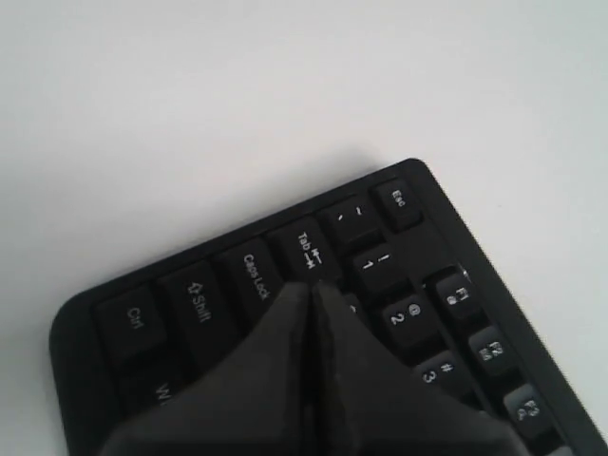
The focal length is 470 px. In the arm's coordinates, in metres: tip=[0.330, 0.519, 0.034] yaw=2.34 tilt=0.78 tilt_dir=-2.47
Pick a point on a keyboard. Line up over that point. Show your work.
Keyboard: pixel (385, 237)
Where the gripper would land: (292, 360)
Gap right in the image: about 0.030 m
Gap up in the image: about 0.039 m
Image right, in the arm's axes = (cos(yaw), sin(yaw)) = (cos(2.34), sin(2.34)) = (-0.696, 0.718)
Image up, in the arm's axes = (-sin(yaw), cos(yaw)) = (-0.718, -0.696)
Move = gap right * image right + gap up * image up = 0.030 * (-0.696, 0.718) + 0.039 * (-0.718, -0.696) = (-0.049, -0.006) m
Goal = tip + move = (0.330, 0.519) + (-0.049, -0.006) = (0.281, 0.513) m
Distance to move = sqrt((-0.049)^2 + (-0.006)^2) = 0.049 m
Lined up before the move (within 0.02 m)? 0.049 >= 0.02, so no
